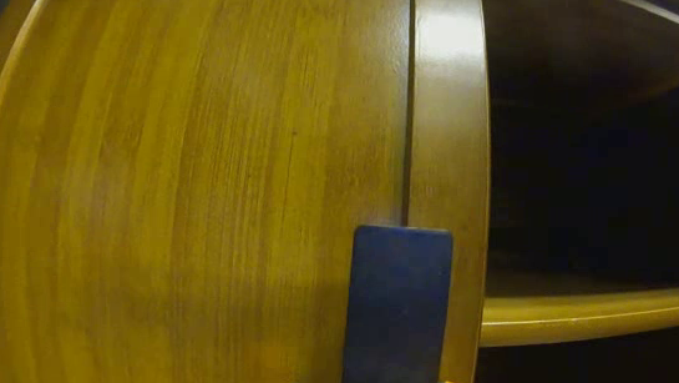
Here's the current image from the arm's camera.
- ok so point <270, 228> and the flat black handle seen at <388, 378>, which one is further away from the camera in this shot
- Farther: point <270, 228>
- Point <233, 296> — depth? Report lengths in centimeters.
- I'd estimate 14.2 cm.
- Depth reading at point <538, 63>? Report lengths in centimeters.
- 29.5 cm from the camera.
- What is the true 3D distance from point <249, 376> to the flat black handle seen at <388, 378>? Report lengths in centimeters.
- About 6.3 cm, straight-line.
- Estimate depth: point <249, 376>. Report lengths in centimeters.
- Somewhere near 13.8 cm.
